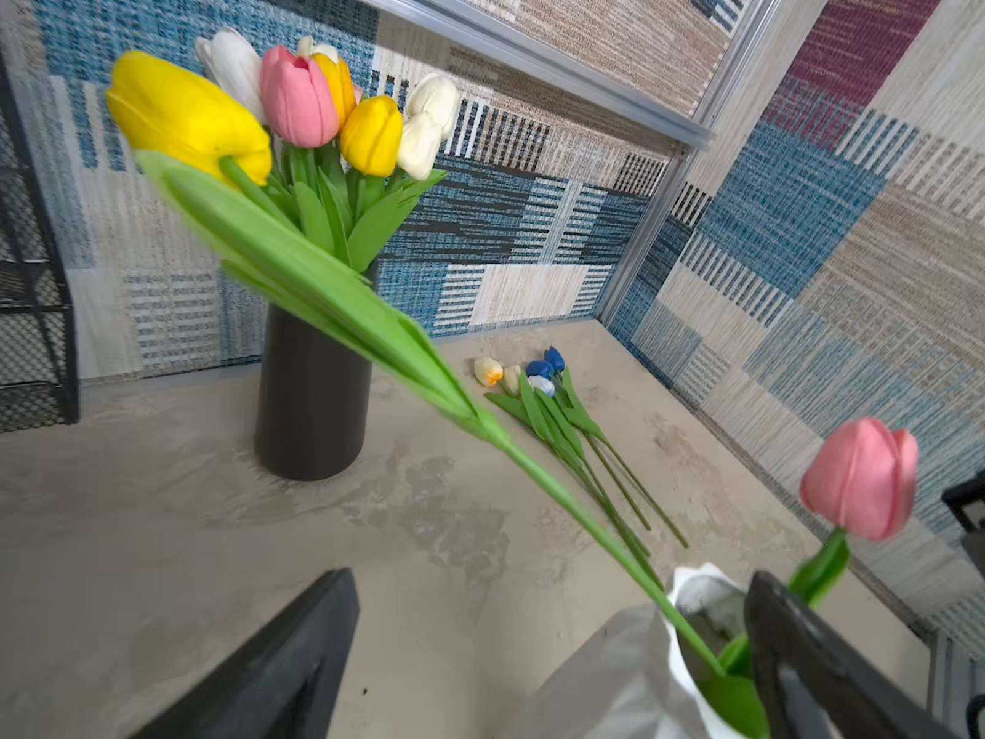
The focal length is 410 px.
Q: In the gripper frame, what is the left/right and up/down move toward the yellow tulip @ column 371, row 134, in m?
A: left 0.105m and up 0.088m
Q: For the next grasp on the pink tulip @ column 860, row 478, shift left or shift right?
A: right
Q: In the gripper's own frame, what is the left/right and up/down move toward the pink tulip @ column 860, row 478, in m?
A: right 0.128m and down 0.028m
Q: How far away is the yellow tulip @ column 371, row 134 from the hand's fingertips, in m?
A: 0.265m
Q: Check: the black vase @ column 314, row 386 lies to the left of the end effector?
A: yes
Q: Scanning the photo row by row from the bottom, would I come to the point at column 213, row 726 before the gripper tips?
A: yes
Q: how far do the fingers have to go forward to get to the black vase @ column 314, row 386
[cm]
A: 23.8cm
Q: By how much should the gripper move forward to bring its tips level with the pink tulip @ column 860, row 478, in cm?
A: 6.5cm
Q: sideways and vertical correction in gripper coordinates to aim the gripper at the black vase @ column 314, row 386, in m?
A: left 0.189m and down 0.086m
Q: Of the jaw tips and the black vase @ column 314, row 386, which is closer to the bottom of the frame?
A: the jaw tips
